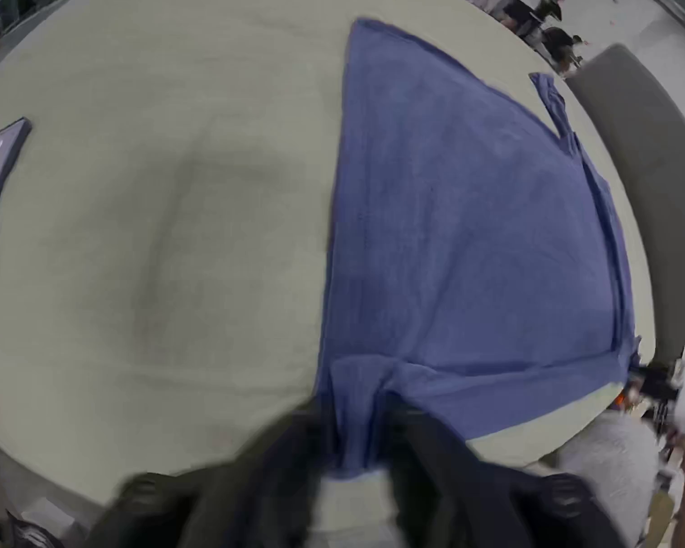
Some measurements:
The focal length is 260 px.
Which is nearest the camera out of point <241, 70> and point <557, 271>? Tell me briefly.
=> Point <241, 70> is closest.
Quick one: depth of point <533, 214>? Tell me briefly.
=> About 198 mm from the camera.
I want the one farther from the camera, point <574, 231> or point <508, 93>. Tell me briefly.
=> The more distant is point <508, 93>.
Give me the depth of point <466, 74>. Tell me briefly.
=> I'd say 222 mm.
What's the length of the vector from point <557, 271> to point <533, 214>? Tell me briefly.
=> Somewhere around 61 mm.
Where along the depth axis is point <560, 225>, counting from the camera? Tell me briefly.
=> Estimated at 205 mm.
